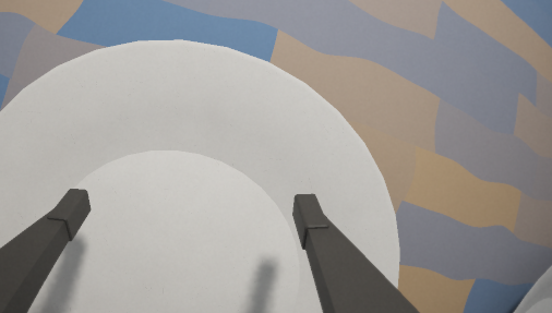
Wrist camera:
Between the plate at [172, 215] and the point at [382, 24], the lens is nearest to the plate at [172, 215].
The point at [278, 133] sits 17.1 cm from the camera.
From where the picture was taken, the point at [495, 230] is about 22.4 cm away.
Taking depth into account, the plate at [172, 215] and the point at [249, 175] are 4.4 cm apart.
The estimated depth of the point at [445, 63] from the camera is 21.4 cm.
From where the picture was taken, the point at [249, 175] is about 17.7 cm away.
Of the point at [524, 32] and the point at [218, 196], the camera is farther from the point at [524, 32].
